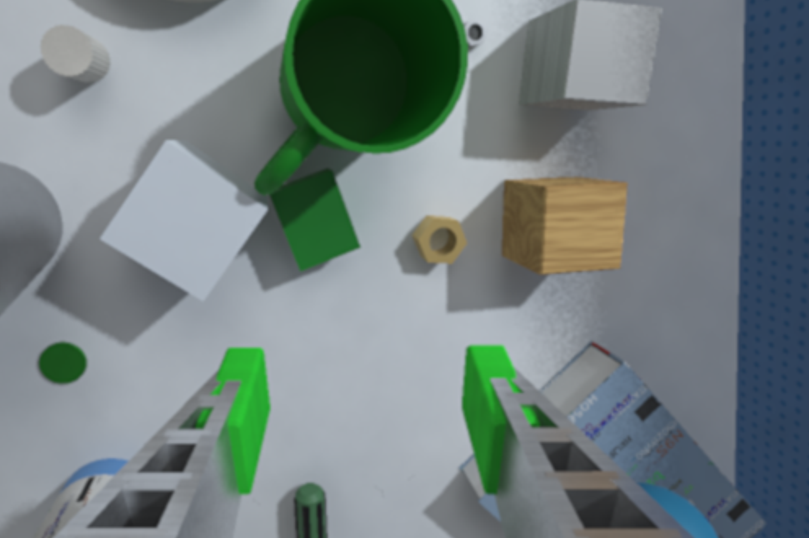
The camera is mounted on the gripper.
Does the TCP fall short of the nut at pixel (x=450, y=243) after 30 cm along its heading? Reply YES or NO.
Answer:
NO
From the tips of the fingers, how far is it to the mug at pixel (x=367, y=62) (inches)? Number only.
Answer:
7.9
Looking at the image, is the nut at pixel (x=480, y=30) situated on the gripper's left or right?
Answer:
right
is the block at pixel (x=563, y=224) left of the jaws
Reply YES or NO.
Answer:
NO
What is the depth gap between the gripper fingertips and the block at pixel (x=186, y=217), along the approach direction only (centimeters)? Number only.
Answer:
11.4
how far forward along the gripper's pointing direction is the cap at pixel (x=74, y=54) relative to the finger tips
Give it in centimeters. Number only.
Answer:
14.5
